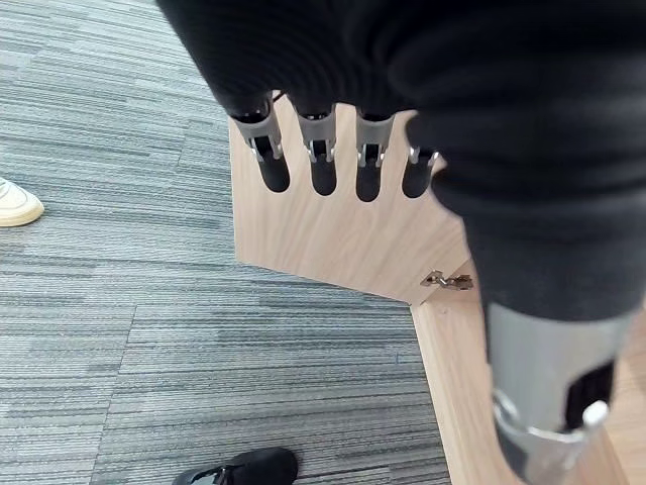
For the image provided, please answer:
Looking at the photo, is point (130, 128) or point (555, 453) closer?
point (555, 453)

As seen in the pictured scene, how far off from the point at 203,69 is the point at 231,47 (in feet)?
0.04

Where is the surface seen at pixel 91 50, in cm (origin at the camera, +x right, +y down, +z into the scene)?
(-70.6, -62.3, 92.9)

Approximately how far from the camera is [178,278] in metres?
0.62

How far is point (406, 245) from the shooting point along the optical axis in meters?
0.49

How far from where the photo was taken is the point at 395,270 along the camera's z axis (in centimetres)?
55.5

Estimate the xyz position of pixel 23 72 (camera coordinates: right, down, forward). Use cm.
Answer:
(-80.7, -49.6, 81.7)

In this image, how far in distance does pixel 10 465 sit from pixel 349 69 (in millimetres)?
640

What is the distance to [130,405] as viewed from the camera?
0.49m

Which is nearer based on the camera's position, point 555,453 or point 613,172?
point 613,172

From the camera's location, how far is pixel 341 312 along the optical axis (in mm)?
648

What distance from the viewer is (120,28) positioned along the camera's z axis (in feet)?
3.35

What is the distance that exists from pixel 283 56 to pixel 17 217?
2.518 feet

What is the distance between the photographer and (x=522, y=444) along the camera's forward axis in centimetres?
7.8

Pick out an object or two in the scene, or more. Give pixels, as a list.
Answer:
- white shoe [14, 202]

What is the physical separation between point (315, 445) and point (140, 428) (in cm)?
26.9

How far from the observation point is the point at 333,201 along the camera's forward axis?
0.43 m

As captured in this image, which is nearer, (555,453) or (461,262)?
(555,453)
